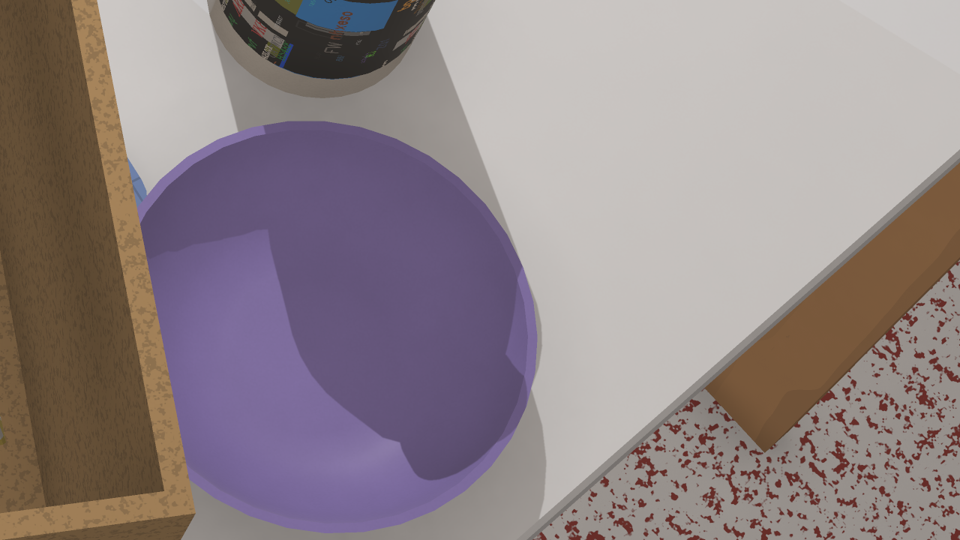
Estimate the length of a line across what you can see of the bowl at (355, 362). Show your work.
Physical size ≈ 13.0 cm
Edge pixels: (309, 121), (387, 526)
Apparent size = √((387 - 309)² + (526 - 121)²) = 412 px
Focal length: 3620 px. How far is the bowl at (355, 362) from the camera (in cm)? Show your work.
Depth = focal length · physical size / apparent size = 3620 · 13.0 / 412 = 114.2 cm
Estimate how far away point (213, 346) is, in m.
1.10
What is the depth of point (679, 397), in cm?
113.9
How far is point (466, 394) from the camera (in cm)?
110.9
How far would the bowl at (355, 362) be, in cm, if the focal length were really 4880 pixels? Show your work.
Depth = focal length · physical size / apparent size = 4880 · 13.0 / 412 = 154.0 cm
